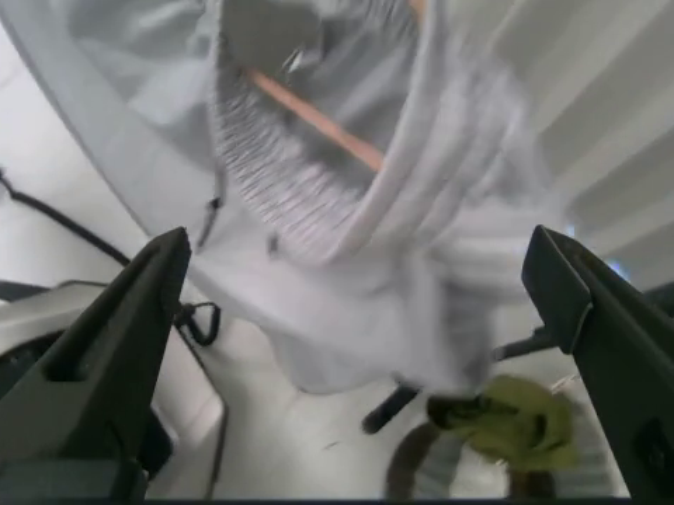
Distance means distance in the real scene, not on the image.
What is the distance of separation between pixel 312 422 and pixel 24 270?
29.00 inches

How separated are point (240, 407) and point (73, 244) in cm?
54.5

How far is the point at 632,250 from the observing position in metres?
1.20

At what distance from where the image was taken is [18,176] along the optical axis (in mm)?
1064

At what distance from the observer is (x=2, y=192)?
1040mm

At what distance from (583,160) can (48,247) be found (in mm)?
1350

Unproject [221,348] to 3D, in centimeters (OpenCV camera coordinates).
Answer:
(-26.8, 22.2, 103.6)

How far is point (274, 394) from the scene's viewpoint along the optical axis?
102.4 centimetres

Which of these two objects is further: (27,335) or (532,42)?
(532,42)

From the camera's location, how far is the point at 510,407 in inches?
24.19

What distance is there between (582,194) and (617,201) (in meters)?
0.08

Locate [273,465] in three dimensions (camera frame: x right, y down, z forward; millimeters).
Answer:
(-139, 461, 973)

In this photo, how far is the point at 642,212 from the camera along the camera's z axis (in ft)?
3.67

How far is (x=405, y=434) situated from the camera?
1.05m

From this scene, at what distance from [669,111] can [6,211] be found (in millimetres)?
1494

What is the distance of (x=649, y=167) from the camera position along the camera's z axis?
3.452 ft

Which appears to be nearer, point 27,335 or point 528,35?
point 27,335

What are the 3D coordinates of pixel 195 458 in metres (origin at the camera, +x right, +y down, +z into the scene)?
(-0.231, 0.337, 0.730)

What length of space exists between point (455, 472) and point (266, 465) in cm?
43.5

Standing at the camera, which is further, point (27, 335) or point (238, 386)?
point (238, 386)

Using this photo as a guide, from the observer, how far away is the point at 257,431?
0.99 meters
